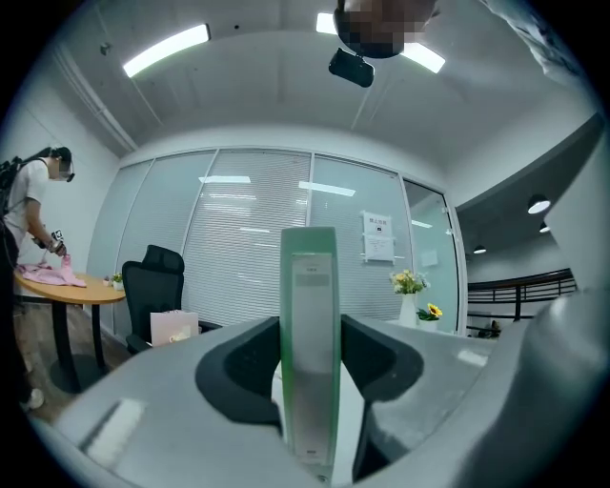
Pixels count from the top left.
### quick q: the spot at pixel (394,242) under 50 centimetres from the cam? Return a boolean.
false

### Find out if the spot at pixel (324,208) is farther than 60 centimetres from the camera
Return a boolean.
true

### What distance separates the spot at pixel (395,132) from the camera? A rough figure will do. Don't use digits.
one hundred sixty-two centimetres

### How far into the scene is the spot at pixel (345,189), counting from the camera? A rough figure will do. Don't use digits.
one hundred thirty-two centimetres

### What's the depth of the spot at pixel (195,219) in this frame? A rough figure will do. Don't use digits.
one hundred nine centimetres

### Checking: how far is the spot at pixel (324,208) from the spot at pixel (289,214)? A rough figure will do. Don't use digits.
thirty-two centimetres

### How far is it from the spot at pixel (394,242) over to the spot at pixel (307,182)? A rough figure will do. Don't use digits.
one hundred centimetres

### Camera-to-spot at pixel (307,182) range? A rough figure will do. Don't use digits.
one hundred twenty-eight centimetres

